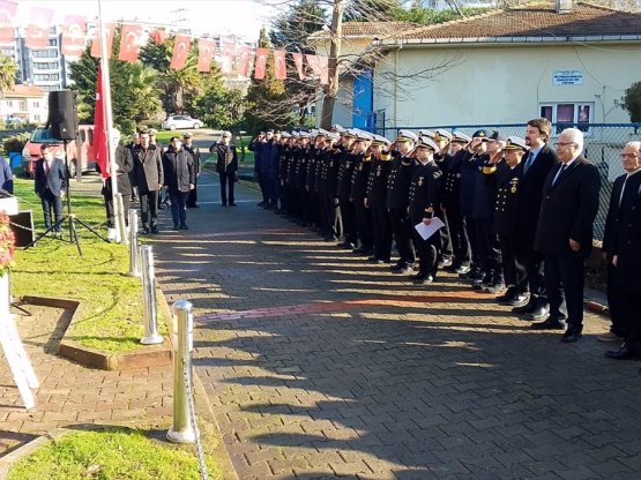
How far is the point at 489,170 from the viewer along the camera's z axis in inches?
352

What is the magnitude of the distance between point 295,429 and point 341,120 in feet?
84.9

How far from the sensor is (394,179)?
10580 mm

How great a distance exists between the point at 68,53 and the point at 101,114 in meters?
1.70

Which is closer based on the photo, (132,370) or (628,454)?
(628,454)

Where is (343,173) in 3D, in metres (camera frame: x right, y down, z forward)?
(0.40, -1.17, 12.58)

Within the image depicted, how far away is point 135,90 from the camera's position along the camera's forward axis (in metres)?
48.9

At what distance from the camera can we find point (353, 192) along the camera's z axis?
473 inches

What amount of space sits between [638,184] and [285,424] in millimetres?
3853

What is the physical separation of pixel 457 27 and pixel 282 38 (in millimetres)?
7455

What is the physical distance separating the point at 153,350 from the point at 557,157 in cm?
450

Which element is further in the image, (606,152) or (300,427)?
(606,152)

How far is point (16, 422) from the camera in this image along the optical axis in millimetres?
5243

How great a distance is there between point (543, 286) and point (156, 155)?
8.75m

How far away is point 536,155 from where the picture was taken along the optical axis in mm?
8008

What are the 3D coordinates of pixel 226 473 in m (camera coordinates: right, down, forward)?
(-0.59, 1.49, 4.52)

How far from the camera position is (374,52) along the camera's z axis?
20962 millimetres

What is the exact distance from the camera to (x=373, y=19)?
20757 millimetres

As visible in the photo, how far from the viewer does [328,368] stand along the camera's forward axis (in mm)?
6552

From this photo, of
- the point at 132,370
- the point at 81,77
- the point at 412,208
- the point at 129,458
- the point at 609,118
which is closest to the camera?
the point at 129,458

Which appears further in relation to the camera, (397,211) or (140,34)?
(140,34)

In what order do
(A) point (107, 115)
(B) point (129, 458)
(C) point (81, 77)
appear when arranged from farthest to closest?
(C) point (81, 77) → (A) point (107, 115) → (B) point (129, 458)

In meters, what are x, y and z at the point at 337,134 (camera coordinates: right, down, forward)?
(0.34, -2.11, 14.32)
